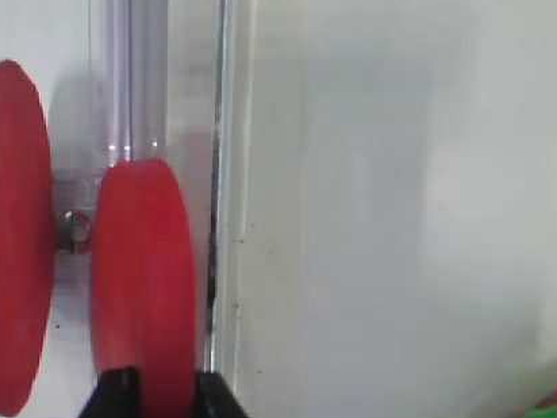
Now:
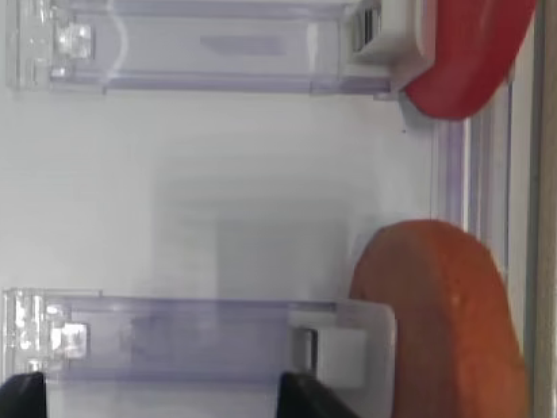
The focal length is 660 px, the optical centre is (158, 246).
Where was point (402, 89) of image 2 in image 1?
hidden
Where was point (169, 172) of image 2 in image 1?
out of view
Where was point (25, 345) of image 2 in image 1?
out of view
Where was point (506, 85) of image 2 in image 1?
hidden
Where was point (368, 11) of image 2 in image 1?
out of view
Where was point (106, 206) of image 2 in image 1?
out of view
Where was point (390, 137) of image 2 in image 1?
hidden
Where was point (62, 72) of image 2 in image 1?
out of view
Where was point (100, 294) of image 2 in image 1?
out of view
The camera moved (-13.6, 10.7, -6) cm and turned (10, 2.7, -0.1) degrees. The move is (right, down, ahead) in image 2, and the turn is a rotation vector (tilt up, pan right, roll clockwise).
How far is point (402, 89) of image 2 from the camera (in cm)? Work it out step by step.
Same point in image 1: hidden, so can't triangulate
Depth by eye ≈ 24.4 cm
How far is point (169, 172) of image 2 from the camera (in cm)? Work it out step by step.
Same point in image 1: out of view, so can't triangulate
Depth by eye ≈ 25.4 cm
